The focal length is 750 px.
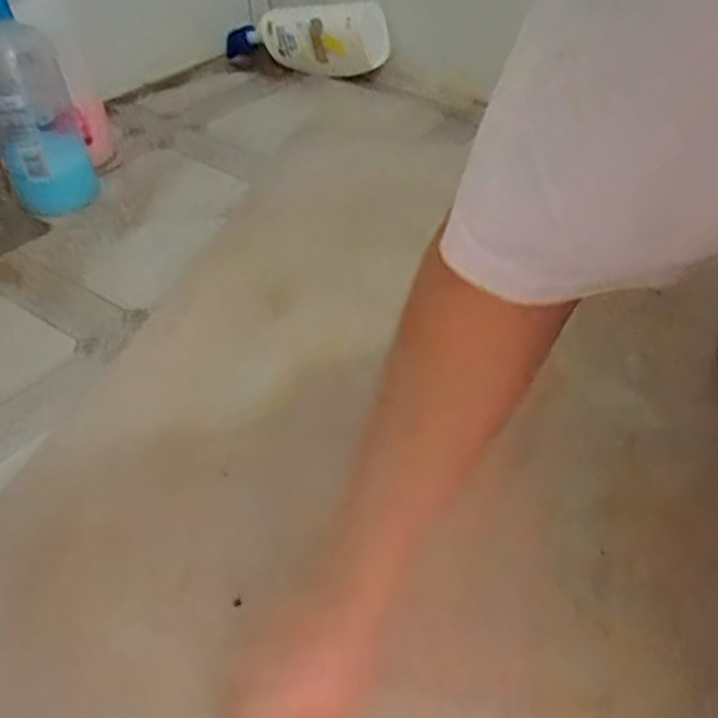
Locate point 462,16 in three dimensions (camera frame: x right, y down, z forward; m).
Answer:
(0.144, -0.466, 1.030)

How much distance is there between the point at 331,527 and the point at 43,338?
0.353 metres

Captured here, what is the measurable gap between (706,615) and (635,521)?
84 millimetres

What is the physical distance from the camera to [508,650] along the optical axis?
463 millimetres

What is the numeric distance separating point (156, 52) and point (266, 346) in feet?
2.284

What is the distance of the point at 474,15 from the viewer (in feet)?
3.363

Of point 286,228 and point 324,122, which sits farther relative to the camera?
point 324,122

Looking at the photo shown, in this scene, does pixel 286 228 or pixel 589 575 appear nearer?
pixel 589 575

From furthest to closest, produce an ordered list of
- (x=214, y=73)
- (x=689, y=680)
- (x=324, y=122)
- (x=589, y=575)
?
(x=214, y=73) > (x=324, y=122) > (x=589, y=575) > (x=689, y=680)

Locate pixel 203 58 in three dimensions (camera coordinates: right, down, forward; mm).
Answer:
(-250, -489, 1271)

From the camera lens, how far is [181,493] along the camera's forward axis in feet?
1.875

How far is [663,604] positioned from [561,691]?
104 millimetres

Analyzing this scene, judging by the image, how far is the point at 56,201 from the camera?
2.938 feet

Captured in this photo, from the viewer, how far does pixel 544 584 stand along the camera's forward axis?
499 millimetres

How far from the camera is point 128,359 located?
0.690 meters

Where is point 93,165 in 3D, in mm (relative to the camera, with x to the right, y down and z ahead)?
(-325, -238, 969)

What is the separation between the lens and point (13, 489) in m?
0.591

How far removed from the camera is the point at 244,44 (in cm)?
126.7

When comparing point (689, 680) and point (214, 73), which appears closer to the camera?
point (689, 680)

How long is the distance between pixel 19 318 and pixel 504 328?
550 mm

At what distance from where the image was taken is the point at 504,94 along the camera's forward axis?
10.59 inches

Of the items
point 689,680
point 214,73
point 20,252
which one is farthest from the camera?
point 214,73

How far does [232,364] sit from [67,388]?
140 mm
